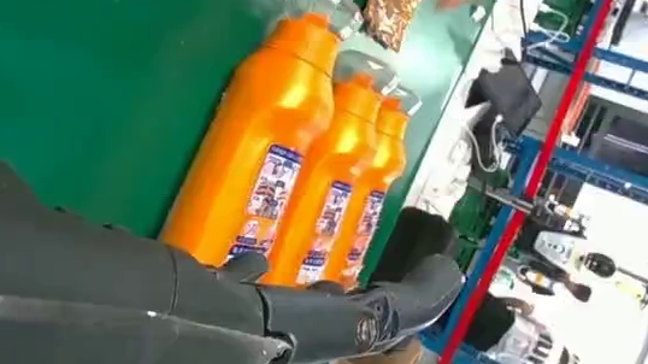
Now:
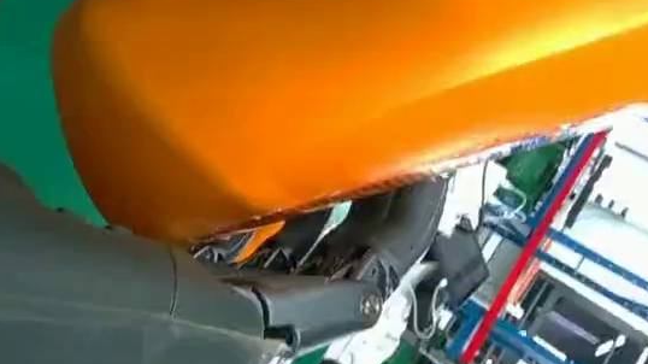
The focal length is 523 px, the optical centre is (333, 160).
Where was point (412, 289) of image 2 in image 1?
[470, 131]
